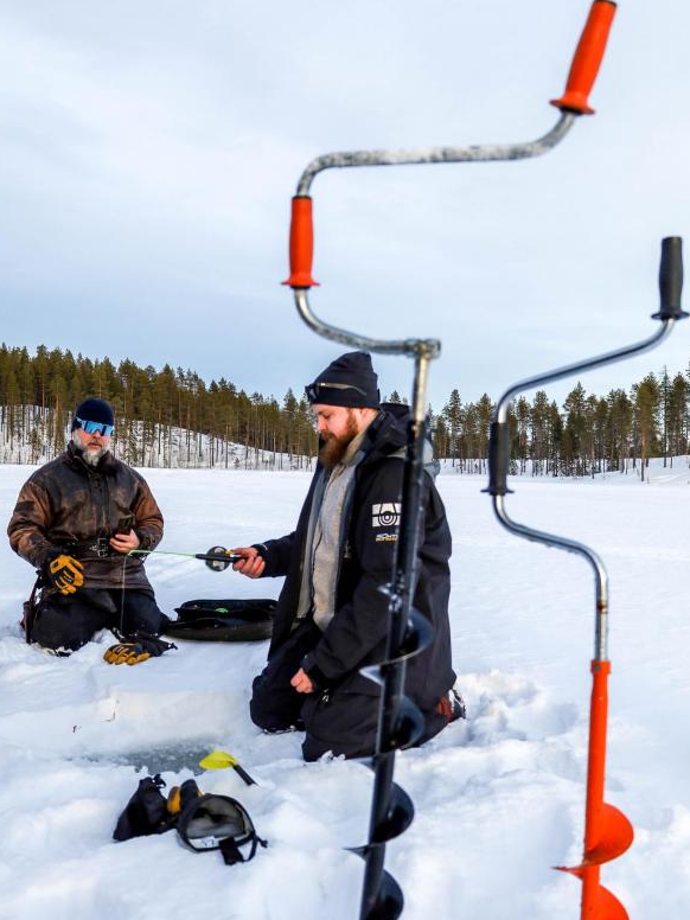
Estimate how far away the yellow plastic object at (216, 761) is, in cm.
284.4
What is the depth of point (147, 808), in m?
2.549
